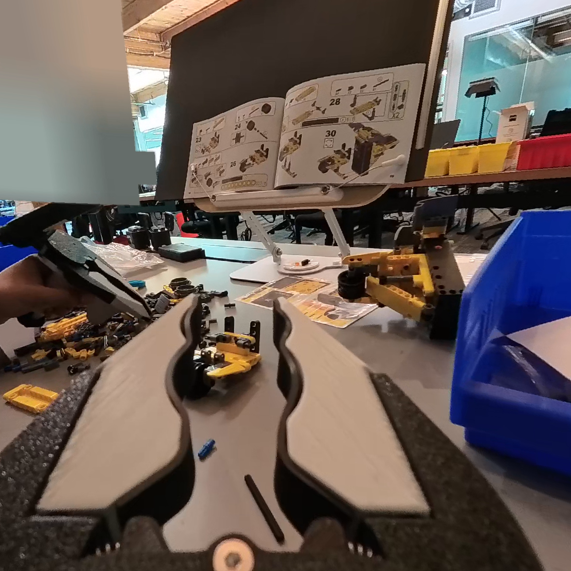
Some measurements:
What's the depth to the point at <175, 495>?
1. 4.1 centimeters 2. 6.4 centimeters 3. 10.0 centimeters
2

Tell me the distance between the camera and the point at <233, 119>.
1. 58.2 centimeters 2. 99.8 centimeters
1

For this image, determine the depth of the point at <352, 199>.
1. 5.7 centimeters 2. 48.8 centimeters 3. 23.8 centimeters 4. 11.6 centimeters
2

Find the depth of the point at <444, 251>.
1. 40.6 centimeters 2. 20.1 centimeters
1

